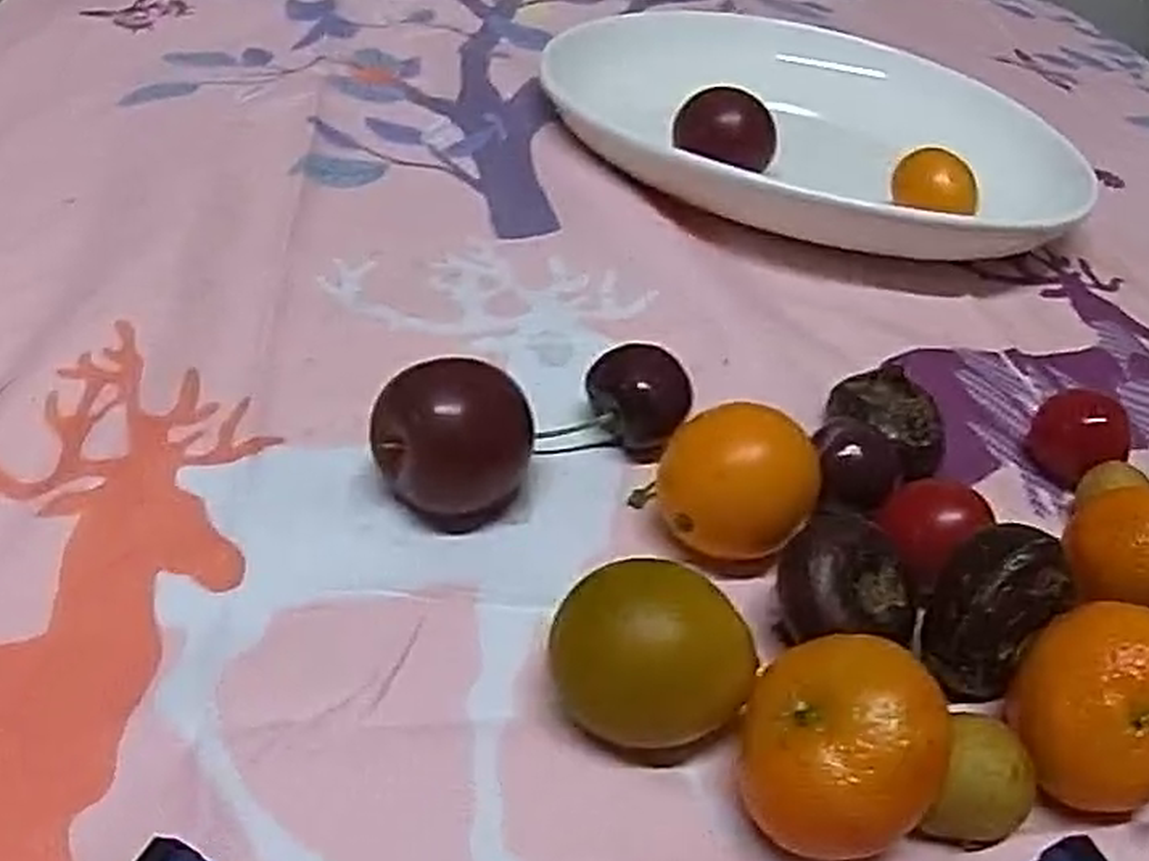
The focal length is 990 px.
How much jaw opening does the dark brown fruit near (448,420) require? Roughly is fine. Answer: A grasp on the dark brown fruit near (448,420) requires a jaw opening of about 41 mm.
Now determine: the white plate or the small orange fruit near (850,726), which is farther from the camera? Answer: Depth comparison of the white plate and the small orange fruit near (850,726): the farther is the white plate.
I'd like the distance from the camera to the dark brown fruit near (448,420). Roughly is fine. Answer: The camera depth at the dark brown fruit near (448,420) is 224 mm.
